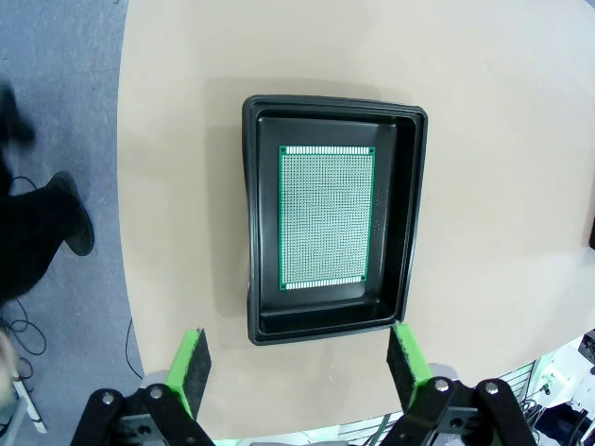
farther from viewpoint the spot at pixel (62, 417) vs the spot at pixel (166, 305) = The spot at pixel (62, 417).
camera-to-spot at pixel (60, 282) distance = 1048 mm.
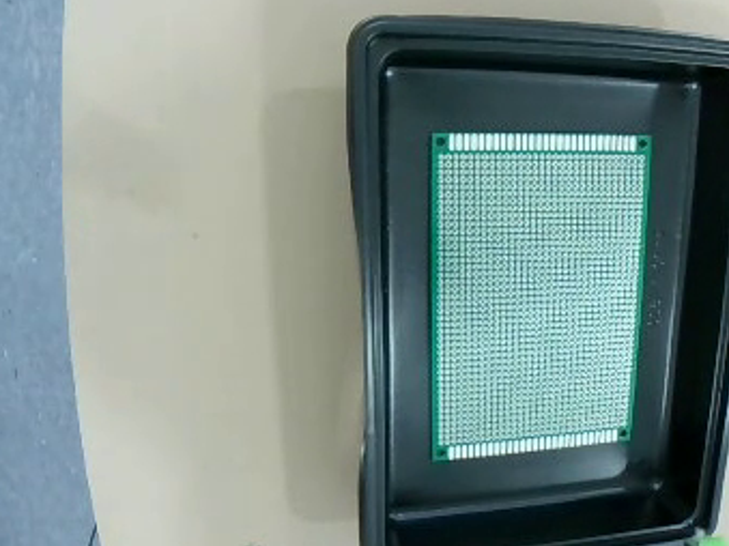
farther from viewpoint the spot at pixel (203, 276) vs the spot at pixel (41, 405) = The spot at pixel (41, 405).
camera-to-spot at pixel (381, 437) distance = 242 mm.
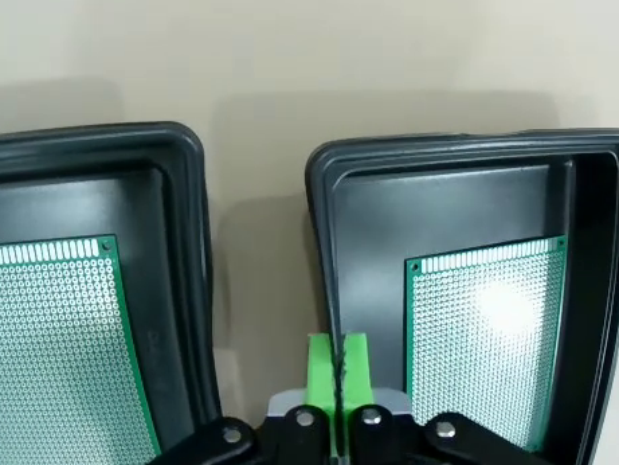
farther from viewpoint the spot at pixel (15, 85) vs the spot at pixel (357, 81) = The spot at pixel (357, 81).
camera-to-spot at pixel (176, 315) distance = 155 mm.
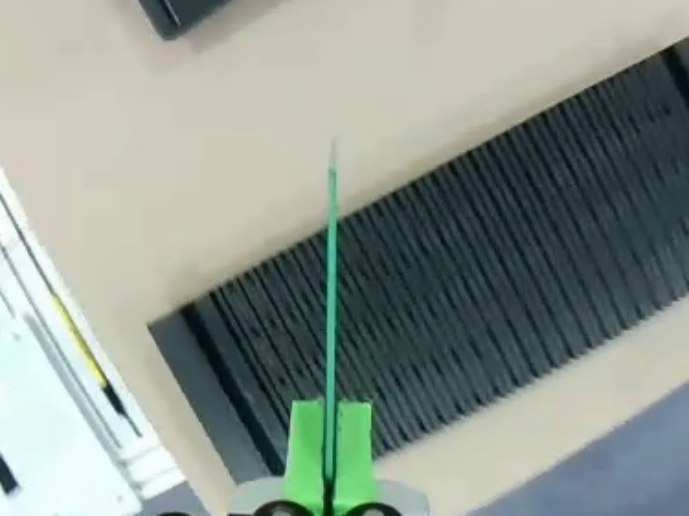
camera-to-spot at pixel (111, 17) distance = 508 mm.
